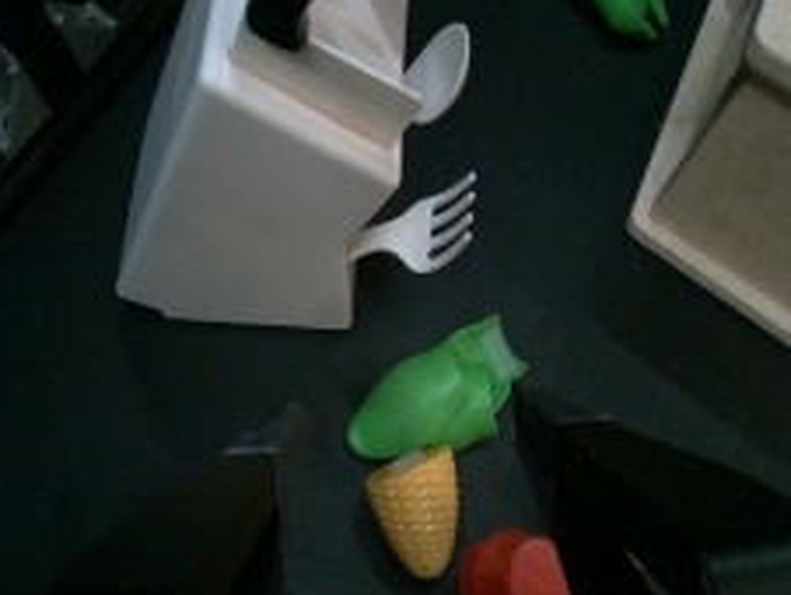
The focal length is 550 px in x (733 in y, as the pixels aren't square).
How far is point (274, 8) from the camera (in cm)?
12.5
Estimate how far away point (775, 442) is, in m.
0.260
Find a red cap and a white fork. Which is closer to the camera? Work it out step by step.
Red cap: pixel (512, 586), depth ≈ 17.0 cm
White fork: pixel (428, 222), depth ≈ 20.0 cm
Compare the depths: 17.0 < 20.0
Answer: red cap
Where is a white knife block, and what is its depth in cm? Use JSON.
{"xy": [250, 110], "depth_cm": 14.9}
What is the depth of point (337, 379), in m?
0.261
